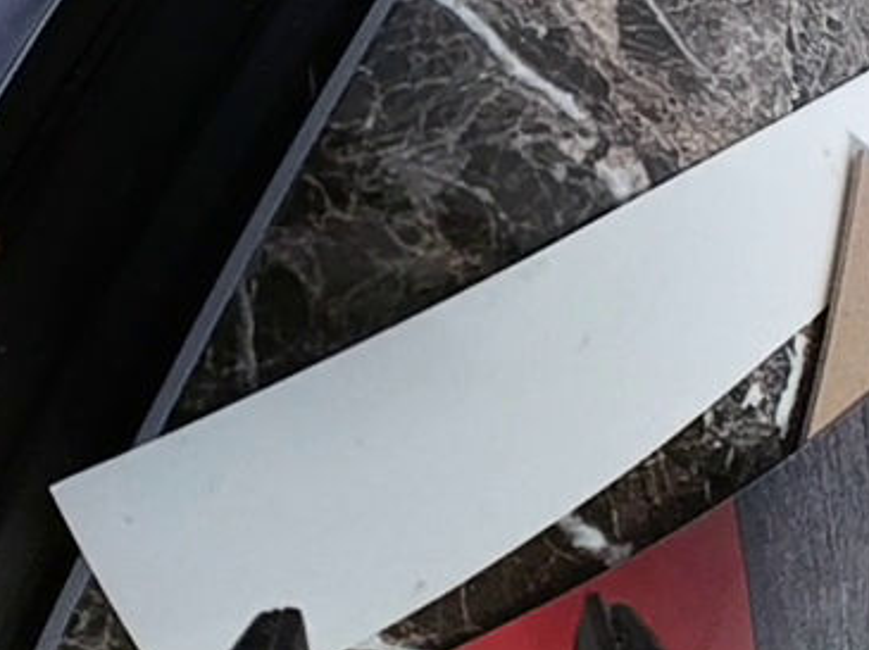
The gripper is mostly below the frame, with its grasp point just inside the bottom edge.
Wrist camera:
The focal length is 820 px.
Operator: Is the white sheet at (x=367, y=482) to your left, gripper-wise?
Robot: Yes
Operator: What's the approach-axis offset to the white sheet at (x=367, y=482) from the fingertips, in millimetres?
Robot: 42 millimetres
